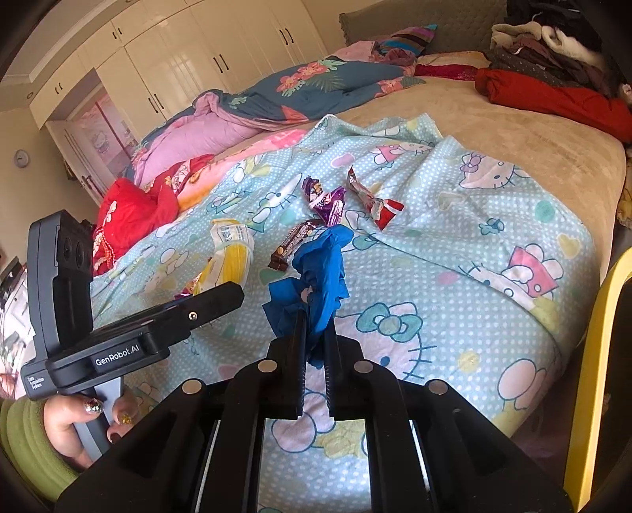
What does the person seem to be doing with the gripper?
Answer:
They seem to be using it to pick up wrappers scattered on the bed.
Based on this photo, what's the distance between the surface at <362, 392> and the crumpled blue plastic bag at <320, 272> (inches)? Just the number.
Answer:
2.5
If I'm looking through this camera, how far away is the crumpled blue plastic bag at <320, 272> (inches)? Just the number.
Answer:
4.7
If I drew a straight line from the surface at <353, 139> to the surface at <503, 136>, how long would it be (inches)? Just the number.
Answer:
11.0
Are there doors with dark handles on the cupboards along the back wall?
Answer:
Yes, the cream cupboards have dark handles on their doors.
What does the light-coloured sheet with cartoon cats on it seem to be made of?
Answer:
Soft fabric
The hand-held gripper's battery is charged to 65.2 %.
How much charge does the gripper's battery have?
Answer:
65.2 %
